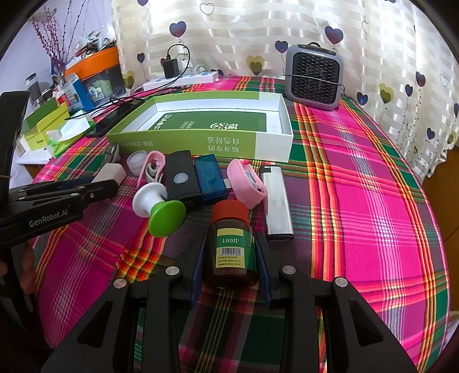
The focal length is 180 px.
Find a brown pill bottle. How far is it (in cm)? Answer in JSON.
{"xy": [230, 267], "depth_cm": 8.4}
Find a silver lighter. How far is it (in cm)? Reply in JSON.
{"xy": [278, 217], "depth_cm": 12.9}
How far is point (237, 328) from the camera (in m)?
0.086
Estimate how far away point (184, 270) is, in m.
0.076
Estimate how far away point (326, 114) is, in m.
0.281
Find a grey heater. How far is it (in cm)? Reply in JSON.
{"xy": [314, 69], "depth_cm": 24.0}
